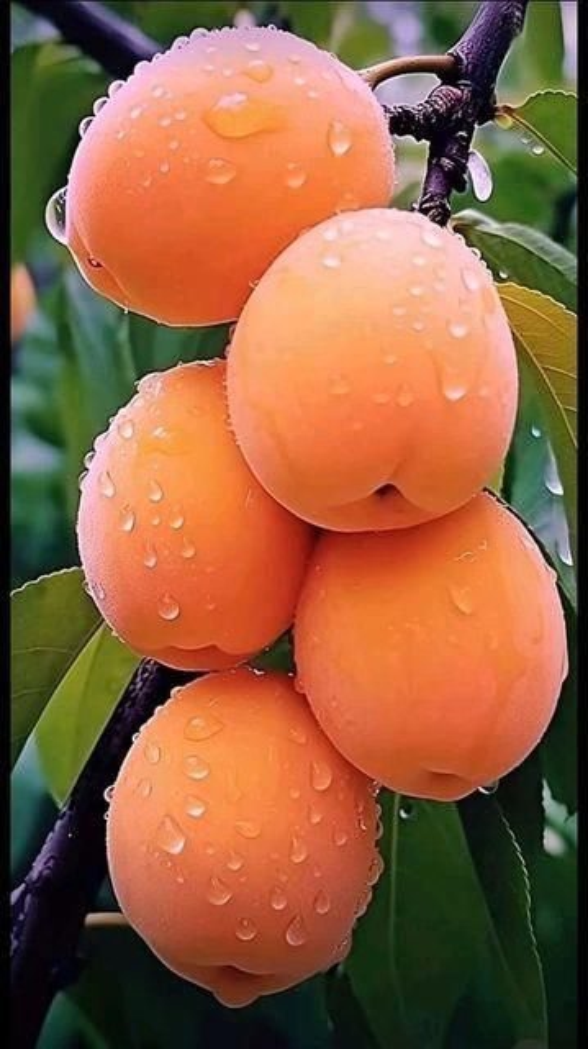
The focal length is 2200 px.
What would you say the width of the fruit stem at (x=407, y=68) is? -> 0.1 inches
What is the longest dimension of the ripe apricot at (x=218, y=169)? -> 1.9 inches
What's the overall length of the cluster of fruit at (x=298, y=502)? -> 5.3 inches
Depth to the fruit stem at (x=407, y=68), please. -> 13.4 inches
